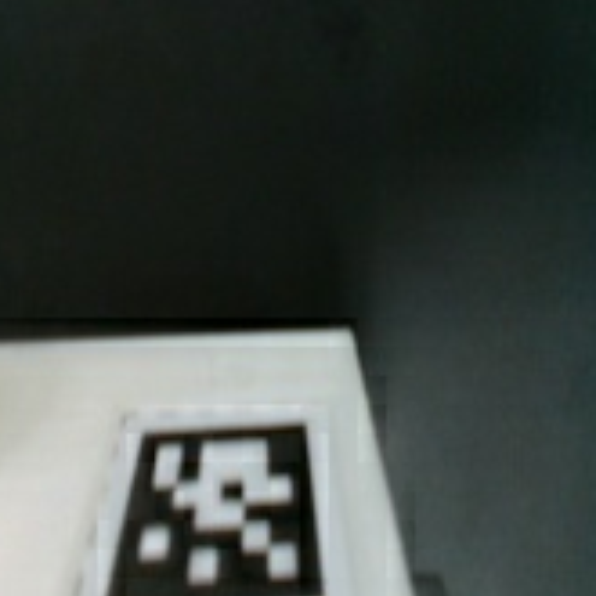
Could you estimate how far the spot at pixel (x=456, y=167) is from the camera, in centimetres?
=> 9.4
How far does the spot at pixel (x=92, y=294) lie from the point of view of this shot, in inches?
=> 3.6
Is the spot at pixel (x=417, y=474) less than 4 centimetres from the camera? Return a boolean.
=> False
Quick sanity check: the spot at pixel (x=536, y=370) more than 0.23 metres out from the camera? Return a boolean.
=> False
